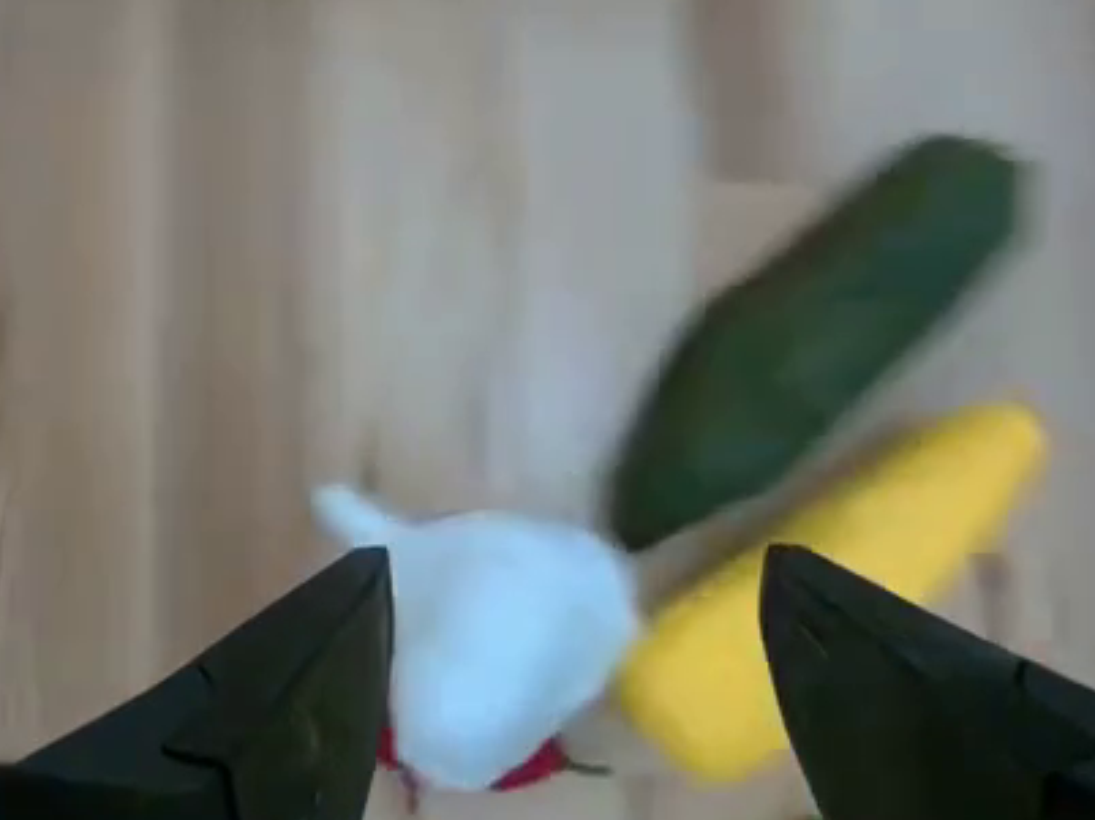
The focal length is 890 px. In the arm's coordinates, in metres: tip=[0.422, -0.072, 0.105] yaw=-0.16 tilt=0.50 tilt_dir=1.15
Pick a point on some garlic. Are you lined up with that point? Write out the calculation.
Garlic: at (499, 636)
Where the gripper would land: (510, 576)
Gap right in the picture ≈ -0.002 m
Gap up in the picture ≈ -0.011 m
Picture right, in the arm's axes = (cos(yaw), sin(yaw)) = (cos(-0.16), sin(-0.16)) = (0.987, -0.159)
Picture up, in the arm's axes = (-sin(yaw), cos(yaw)) = (0.159, 0.987)
Move = gap right × picture right + gap up × picture up = -0.002 × (0.987, -0.159) + (-0.011) × (0.159, 0.987) = (-0.004, -0.011) m
Target = tip + move = (0.422, -0.072) + (-0.004, -0.011) = (0.418, -0.083) m
Length of the move = √((-0.004)² + (-0.011)²) = 0.012 m
Lined up (within 0.02 m)? 0.012 < 0.02, so yes
